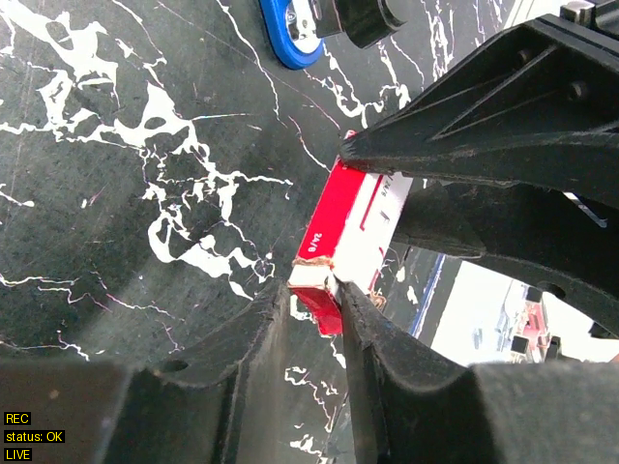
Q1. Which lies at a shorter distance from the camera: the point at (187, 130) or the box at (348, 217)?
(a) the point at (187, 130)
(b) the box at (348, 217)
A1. b

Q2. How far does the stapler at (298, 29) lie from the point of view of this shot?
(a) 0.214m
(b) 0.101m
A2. a

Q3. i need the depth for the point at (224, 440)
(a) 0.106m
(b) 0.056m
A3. b

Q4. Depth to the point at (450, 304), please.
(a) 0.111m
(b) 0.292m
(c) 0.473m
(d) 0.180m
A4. c

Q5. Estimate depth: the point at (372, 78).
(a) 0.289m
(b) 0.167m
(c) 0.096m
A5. a

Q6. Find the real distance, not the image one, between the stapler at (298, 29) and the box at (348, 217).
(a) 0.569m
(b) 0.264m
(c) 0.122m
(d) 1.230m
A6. c

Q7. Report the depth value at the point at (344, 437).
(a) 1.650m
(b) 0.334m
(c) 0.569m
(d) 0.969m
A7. b

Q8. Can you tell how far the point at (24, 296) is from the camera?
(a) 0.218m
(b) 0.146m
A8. b

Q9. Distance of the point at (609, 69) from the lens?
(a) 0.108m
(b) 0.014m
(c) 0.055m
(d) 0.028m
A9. a

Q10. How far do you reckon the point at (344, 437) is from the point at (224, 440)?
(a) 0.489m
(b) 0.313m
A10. b

